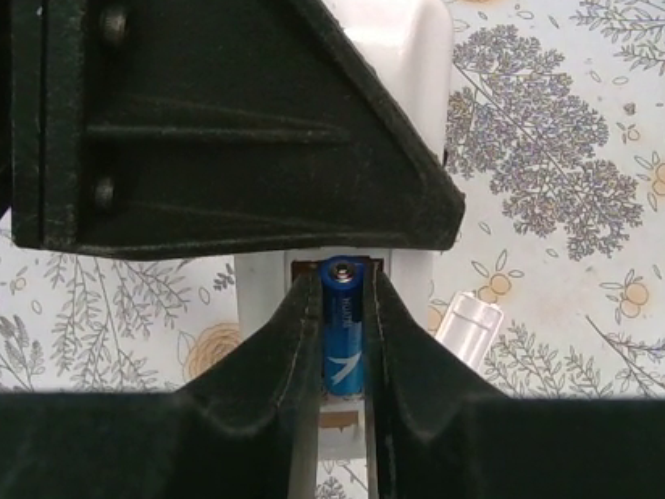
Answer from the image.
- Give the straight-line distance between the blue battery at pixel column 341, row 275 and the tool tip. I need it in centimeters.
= 1.2
